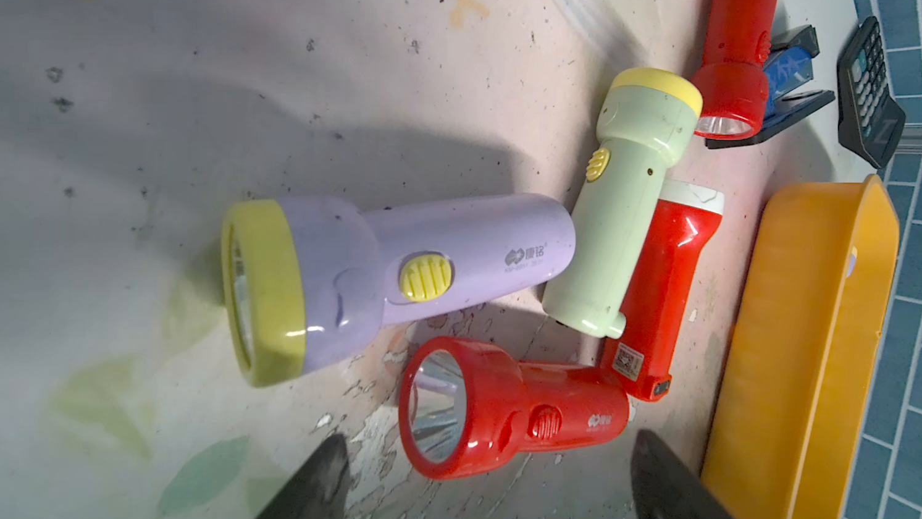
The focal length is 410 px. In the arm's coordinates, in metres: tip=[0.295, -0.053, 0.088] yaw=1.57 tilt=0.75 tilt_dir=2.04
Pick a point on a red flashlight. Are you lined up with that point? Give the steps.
Red flashlight: at (507, 408)
Going straight down, the gripper lands at: (357, 321)
Offset right in the picture ≈ 0.036 m
Offset up in the picture ≈ -0.026 m
Picture right, in the arm's axes = (cos(yaw), sin(yaw)) = (cos(1.57), sin(1.57)) = (0.001, 1.000)
Picture up, in the arm's axes = (-sin(yaw), cos(yaw)) = (-1.000, 0.001)
Move = offset right × picture right + offset up × picture up = 0.036 × (0.001, 1.000) + (-0.026) × (-1.000, 0.001) = (0.026, 0.036) m
New position = tip + move = (0.295, -0.053) + (0.026, 0.036) = (0.321, -0.017) m
Distance to move = √(0.026² + 0.036²) = 0.044 m
Lined up (within 0.02 m)? 0.044 ≥ 0.02, so no
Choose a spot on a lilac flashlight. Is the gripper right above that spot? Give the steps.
Lilac flashlight: at (410, 274)
Going straight down, the gripper lands at: (357, 321)
Offset right in the picture ≈ 0.002 m
Offset up in the picture ≈ 0.027 m
Picture right, in the arm's axes = (cos(yaw), sin(yaw)) = (cos(1.57), sin(1.57)) = (0.001, 1.000)
Picture up, in the arm's axes = (-sin(yaw), cos(yaw)) = (-1.000, 0.001)
Move = offset right × picture right + offset up × picture up = 0.002 × (0.001, 1.000) + 0.027 × (-1.000, 0.001) = (-0.027, 0.002) m
New position = tip + move = (0.295, -0.053) + (-0.027, 0.002) = (0.268, -0.051) m
Distance to move = √((-0.027)² + 0.002²) = 0.027 m
Lined up (within 0.02 m)? 0.027 ≥ 0.02, so no
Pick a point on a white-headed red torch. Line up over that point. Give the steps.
White-headed red torch: at (661, 293)
Going straight down, the gripper lands at: (357, 321)
Offset right in the picture ≈ 0.158 m
Offset up in the picture ≈ -0.019 m (measured parallel to the ground, though from here the point appears above the landing spot)
Picture right, in the arm's axes = (cos(yaw), sin(yaw)) = (cos(1.57), sin(1.57)) = (0.001, 1.000)
Picture up, in the arm's axes = (-sin(yaw), cos(yaw)) = (-1.000, 0.001)
Move = offset right × picture right + offset up × picture up = 0.158 × (0.001, 1.000) + (-0.019) × (-1.000, 0.001) = (0.019, 0.158) m
New position = tip + move = (0.295, -0.053) + (0.019, 0.158) = (0.314, 0.105) m
Distance to move = √(0.019² + 0.158²) = 0.159 m
Lined up before the move (within 0.02 m)? 0.159 ≥ 0.02, so no
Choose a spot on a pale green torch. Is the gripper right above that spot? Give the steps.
Pale green torch: at (623, 217)
Going straight down, the gripper lands at: (357, 321)
Offset right in the picture ≈ 0.115 m
Offset up in the picture ≈ 0.027 m
Picture right, in the arm's axes = (cos(yaw), sin(yaw)) = (cos(1.57), sin(1.57)) = (0.001, 1.000)
Picture up, in the arm's axes = (-sin(yaw), cos(yaw)) = (-1.000, 0.001)
Move = offset right × picture right + offset up × picture up = 0.115 × (0.001, 1.000) + 0.027 × (-1.000, 0.001) = (-0.027, 0.115) m
New position = tip + move = (0.295, -0.053) + (-0.027, 0.115) = (0.268, 0.062) m
Distance to move = √((-0.027)² + 0.115²) = 0.118 m
Lined up (within 0.02 m)? 0.118 ≥ 0.02, so no
